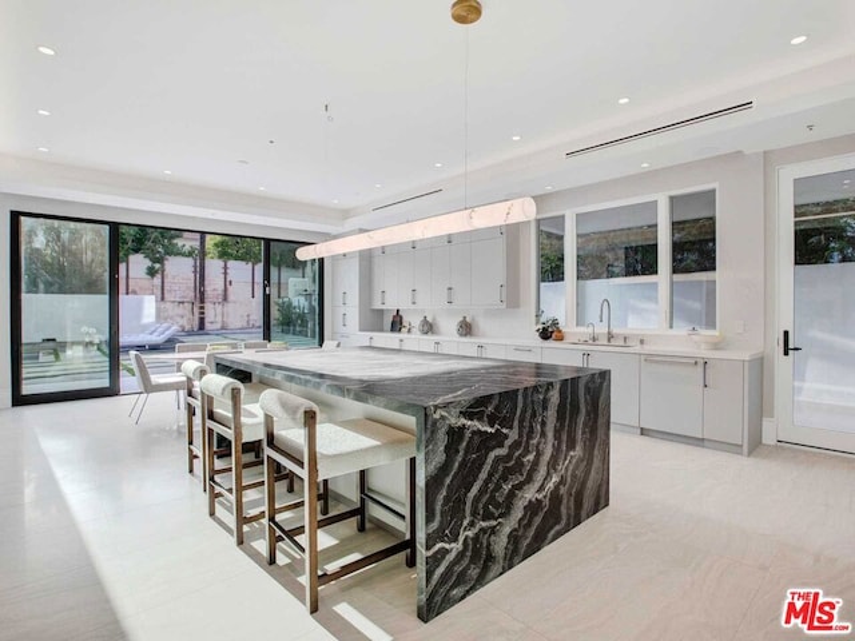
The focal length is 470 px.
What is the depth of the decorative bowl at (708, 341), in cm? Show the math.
Edges: (689, 337), (723, 339)
Real size: about 32.2 cm
Size in pixels = sqrt((723 - 689)^2 + (339 - 337)^2) = 34 px
Depth = focal length * real size / size in pixels = 470 * 32.2 / 34 = 445.1 cm
